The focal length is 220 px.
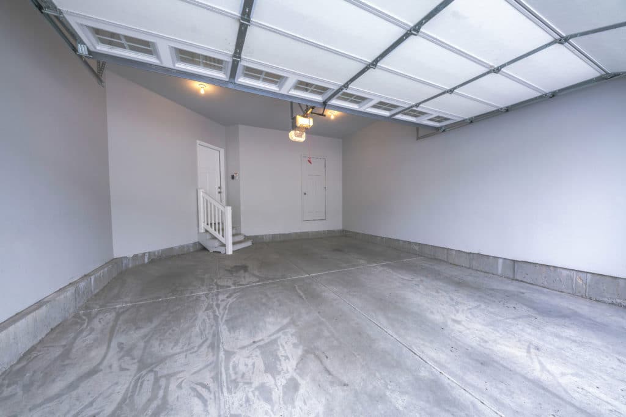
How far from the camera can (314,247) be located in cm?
580

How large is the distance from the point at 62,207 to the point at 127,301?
1275 mm

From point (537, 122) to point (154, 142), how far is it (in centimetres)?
640

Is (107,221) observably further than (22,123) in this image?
Yes

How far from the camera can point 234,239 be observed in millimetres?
5637

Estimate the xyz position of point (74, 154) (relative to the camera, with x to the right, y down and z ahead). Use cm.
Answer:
(-290, -66, 265)

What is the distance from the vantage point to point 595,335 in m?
2.03

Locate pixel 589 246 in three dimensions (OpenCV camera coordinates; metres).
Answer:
(3.51, 0.49, 2.78)

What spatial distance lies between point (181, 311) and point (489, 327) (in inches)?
127

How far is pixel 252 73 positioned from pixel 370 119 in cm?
405

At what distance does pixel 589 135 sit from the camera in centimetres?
275

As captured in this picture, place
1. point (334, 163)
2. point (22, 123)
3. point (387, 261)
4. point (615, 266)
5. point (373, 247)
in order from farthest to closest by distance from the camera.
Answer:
point (334, 163), point (373, 247), point (387, 261), point (615, 266), point (22, 123)

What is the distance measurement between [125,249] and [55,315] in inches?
71.5

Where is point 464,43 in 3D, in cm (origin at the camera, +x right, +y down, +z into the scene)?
(137, -150, 198)

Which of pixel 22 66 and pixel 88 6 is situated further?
pixel 22 66

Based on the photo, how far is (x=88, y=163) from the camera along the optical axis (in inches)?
116

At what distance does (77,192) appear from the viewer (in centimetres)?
269

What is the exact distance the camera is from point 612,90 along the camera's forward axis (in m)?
2.58

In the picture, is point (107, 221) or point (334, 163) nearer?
point (107, 221)

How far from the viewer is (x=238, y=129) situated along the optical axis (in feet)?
19.5

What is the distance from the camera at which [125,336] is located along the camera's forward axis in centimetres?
200

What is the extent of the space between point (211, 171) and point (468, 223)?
603 cm

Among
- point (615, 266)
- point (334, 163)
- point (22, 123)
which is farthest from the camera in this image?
point (334, 163)
